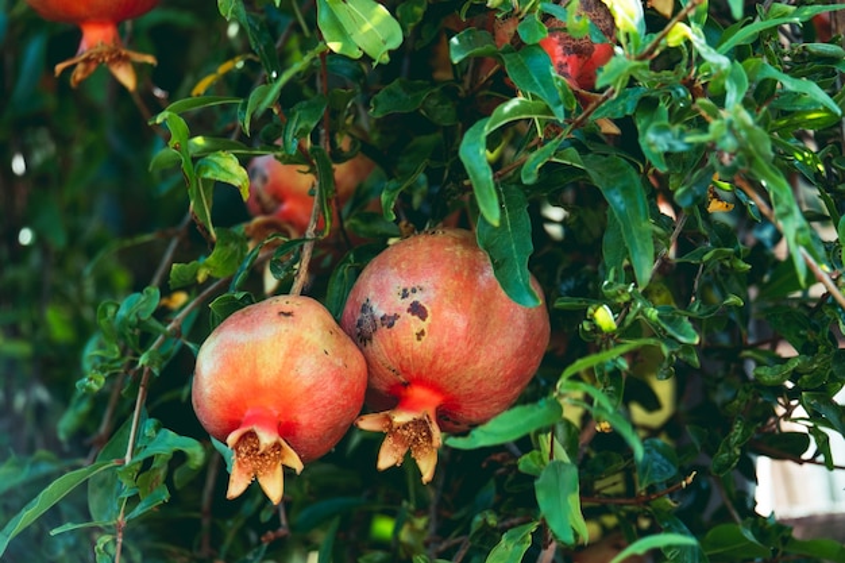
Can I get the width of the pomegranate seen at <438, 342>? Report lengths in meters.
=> 0.079 meters
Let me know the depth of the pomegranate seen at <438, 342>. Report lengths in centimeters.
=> 66.8 centimeters
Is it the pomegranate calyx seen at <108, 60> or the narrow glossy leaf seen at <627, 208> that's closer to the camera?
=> the narrow glossy leaf
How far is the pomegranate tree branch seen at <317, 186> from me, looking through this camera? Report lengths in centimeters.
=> 74.5 centimeters
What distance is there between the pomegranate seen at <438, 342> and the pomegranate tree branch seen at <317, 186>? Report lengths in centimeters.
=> 11.2 centimeters
